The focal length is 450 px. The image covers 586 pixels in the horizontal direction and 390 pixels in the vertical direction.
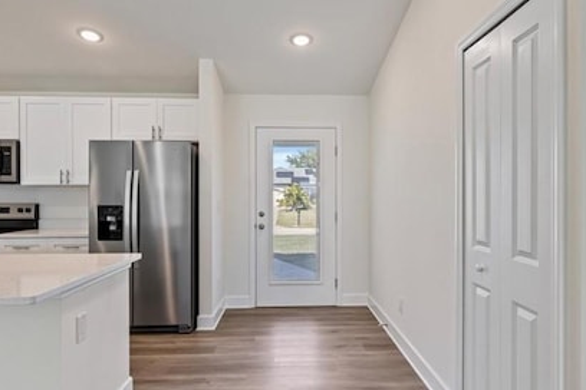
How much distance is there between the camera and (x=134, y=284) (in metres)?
4.02

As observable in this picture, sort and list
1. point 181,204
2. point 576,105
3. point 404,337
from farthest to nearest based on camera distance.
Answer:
point 181,204, point 404,337, point 576,105

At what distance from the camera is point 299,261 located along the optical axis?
4.94 metres

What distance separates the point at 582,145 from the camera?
4.44 feet

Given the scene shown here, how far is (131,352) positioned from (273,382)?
1.32 metres

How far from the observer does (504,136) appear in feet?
6.15

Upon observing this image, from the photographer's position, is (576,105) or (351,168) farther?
(351,168)

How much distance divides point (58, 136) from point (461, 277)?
3897mm

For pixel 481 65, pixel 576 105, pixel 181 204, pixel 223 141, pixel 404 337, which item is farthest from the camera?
pixel 223 141

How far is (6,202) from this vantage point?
4.65 meters

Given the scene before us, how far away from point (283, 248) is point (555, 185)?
3.67m

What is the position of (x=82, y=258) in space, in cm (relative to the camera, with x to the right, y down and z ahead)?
(-118, 36, 256)

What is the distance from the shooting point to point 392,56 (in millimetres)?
3814

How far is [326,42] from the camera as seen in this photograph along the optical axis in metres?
3.92

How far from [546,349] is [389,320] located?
242cm

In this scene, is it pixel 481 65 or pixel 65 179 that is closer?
pixel 481 65

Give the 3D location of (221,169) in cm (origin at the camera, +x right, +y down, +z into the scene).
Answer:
(-74, -26, 476)

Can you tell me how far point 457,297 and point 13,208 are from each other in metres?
4.33

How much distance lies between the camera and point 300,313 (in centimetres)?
464

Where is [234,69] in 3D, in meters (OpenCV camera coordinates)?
(-0.55, -1.21, 4.36)

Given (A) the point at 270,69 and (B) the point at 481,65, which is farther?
(A) the point at 270,69

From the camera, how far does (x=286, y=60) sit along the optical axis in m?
4.22

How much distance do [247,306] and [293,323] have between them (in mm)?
797
